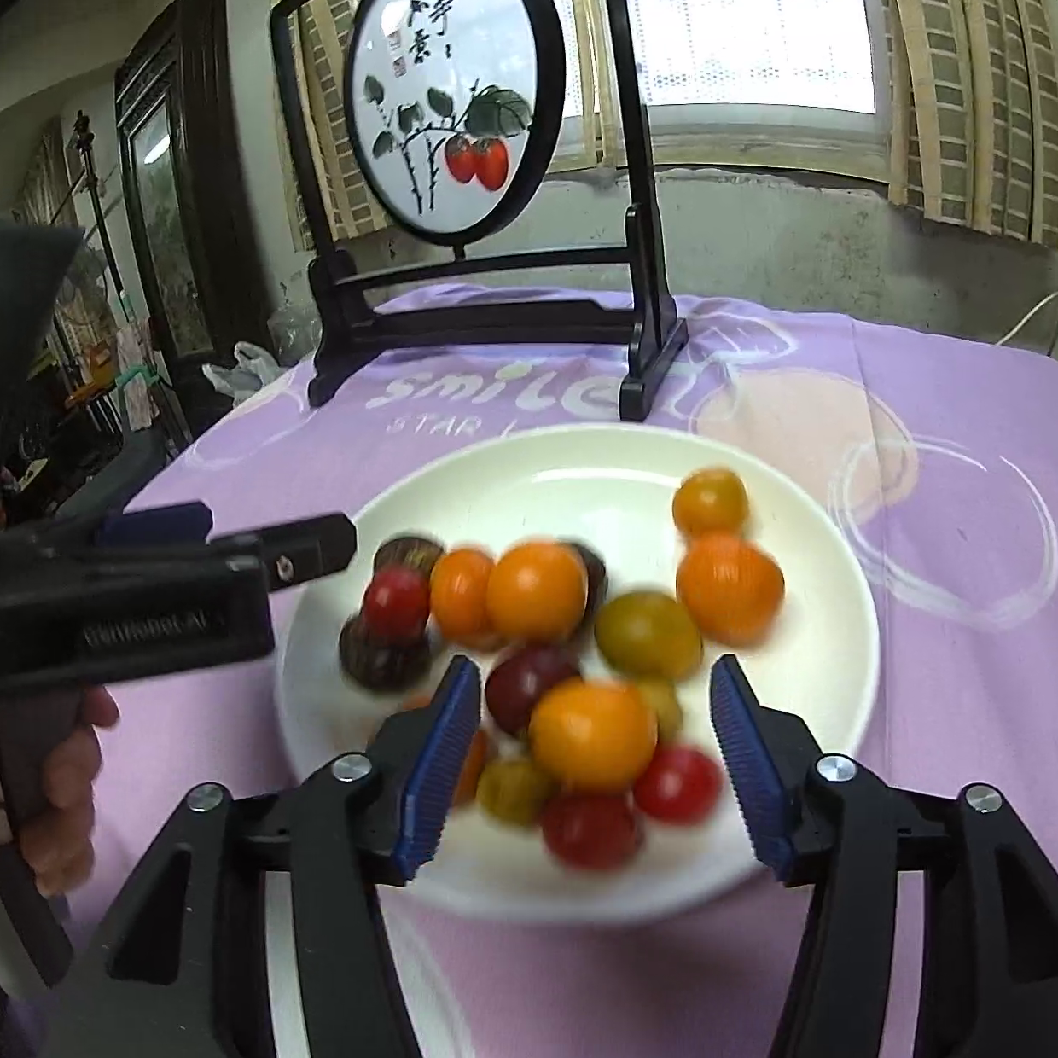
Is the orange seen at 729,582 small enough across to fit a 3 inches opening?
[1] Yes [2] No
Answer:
1
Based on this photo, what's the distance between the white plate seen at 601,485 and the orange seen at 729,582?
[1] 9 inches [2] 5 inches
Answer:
2
